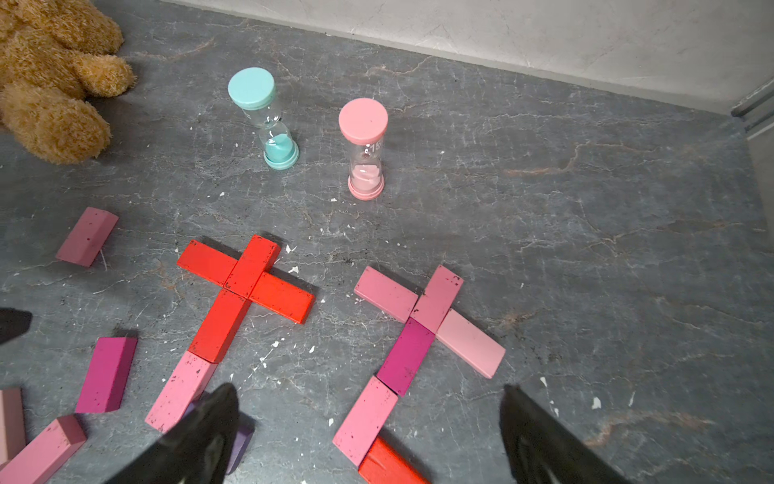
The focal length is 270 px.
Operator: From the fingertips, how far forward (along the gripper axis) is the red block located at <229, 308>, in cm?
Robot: 14.9 cm along the approach axis.
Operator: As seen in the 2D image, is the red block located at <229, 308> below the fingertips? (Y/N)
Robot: N.
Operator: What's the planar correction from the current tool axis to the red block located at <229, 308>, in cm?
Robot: The sideways and vertical offset from the gripper's axis to the red block located at <229, 308> is 14.2 cm to the left and 8.6 cm down.
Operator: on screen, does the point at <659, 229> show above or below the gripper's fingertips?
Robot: In the 2D image, the point at <659, 229> is above the gripper's fingertips.
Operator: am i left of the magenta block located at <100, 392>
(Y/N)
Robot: N
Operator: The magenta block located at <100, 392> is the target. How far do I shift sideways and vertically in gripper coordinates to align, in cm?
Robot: Move the gripper 24.7 cm to the left and 13.4 cm down.
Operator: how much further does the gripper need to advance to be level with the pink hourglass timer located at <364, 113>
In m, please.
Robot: Around 0.202 m to go.
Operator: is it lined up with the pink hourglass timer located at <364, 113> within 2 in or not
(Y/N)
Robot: N
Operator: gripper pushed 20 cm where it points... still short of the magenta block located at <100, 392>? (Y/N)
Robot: N
